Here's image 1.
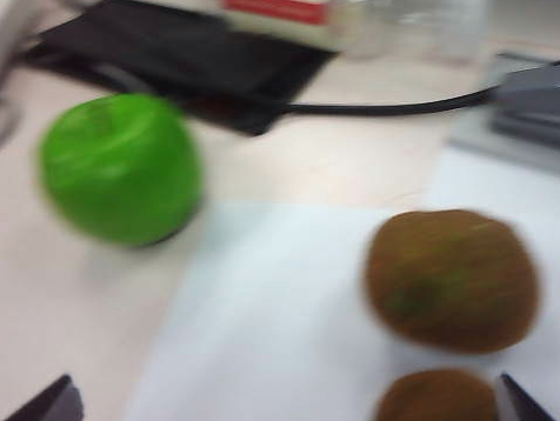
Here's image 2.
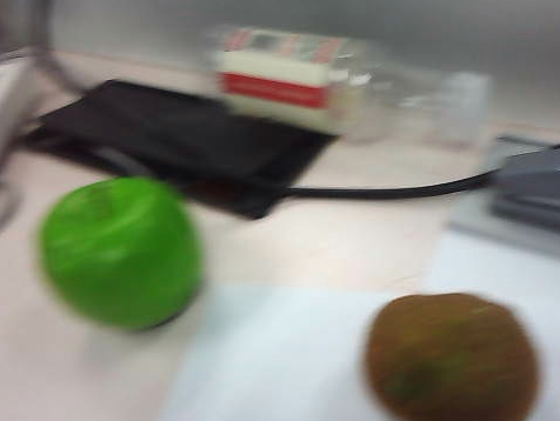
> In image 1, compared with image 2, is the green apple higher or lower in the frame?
higher
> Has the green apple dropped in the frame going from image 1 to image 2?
yes
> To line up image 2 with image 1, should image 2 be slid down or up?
up
